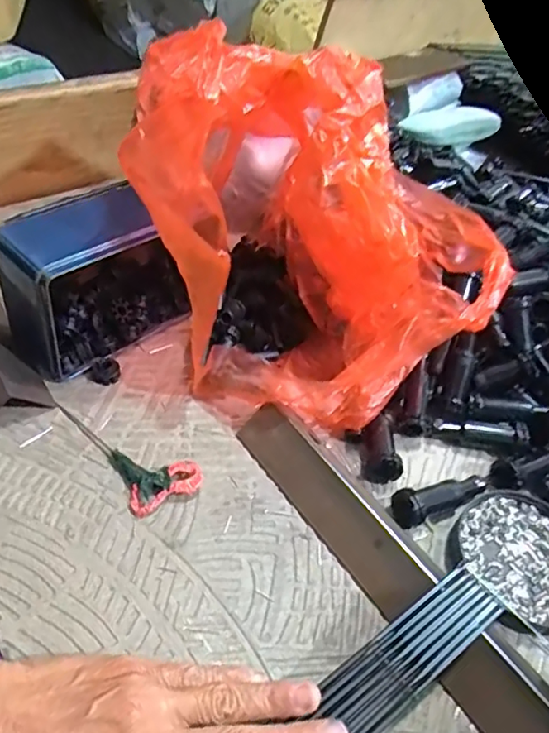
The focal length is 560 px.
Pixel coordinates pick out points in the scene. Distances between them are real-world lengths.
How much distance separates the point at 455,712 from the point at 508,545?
0.352ft

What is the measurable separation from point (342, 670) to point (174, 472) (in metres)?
0.147

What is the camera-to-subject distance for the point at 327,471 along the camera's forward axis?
1.170 ft

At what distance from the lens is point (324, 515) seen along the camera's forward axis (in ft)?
1.143

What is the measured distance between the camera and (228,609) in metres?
0.304

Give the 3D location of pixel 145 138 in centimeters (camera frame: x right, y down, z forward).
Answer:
(-7.3, -12.9, 31.9)

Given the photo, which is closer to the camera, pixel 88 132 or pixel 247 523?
pixel 247 523

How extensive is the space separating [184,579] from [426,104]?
685mm

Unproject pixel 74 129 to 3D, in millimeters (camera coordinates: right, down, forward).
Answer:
(-190, -225, 534)

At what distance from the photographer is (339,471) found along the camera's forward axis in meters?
0.361

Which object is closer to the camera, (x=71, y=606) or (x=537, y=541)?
(x=71, y=606)

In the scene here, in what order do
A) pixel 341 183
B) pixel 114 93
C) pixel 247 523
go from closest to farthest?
pixel 247 523 < pixel 341 183 < pixel 114 93

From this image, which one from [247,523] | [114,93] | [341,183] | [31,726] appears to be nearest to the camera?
[31,726]

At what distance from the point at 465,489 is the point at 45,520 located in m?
0.259

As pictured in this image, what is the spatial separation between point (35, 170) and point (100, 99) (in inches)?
3.62

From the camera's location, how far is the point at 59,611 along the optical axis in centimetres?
29.1

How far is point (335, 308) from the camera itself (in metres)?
0.412

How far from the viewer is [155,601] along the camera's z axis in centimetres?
30.1

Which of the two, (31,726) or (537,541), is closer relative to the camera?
(31,726)

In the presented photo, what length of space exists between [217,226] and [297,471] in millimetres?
189

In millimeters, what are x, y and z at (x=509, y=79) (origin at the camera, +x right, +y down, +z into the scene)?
(321, -392, 766)

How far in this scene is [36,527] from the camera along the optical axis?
319 mm

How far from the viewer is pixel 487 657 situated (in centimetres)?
28.9
